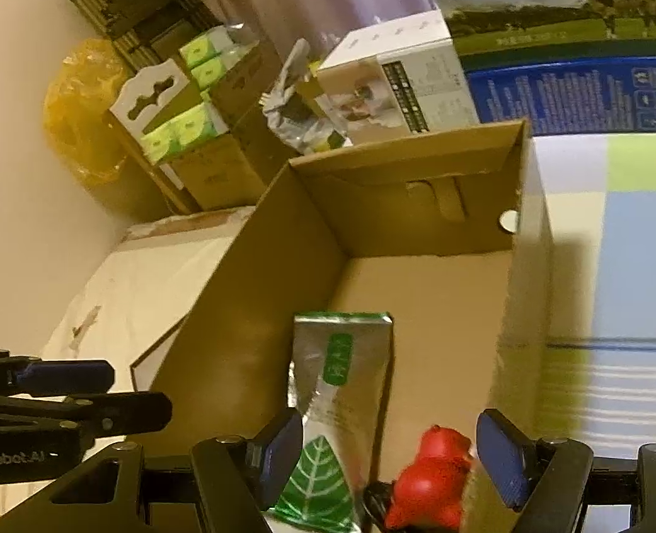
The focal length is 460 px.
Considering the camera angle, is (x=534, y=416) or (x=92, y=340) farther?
(x=92, y=340)

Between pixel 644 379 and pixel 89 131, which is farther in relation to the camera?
pixel 89 131

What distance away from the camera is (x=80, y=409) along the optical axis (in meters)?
0.163

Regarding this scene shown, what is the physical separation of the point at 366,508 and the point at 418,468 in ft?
0.199

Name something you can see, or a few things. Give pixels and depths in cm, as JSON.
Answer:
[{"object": "open cardboard box", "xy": [410, 165], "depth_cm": 35.0}, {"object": "silver foil pouch", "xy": [337, 373], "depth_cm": 32.9}]

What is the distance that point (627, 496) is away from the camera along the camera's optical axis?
0.218 ft

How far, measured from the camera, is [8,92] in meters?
1.302

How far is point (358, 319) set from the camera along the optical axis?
37.0 centimetres

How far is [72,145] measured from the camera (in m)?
1.435

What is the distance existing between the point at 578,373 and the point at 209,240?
111.3 cm

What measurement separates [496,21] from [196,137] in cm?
90.7

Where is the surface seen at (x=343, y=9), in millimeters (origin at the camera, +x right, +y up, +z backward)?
(28, 890, -1462)

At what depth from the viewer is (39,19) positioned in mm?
1333

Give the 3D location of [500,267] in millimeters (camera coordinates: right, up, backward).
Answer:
(135, 0, -354)

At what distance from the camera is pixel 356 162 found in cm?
36.8

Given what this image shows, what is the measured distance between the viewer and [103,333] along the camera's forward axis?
1296 mm

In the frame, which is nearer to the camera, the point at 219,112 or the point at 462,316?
the point at 462,316

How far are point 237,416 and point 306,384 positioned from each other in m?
0.057
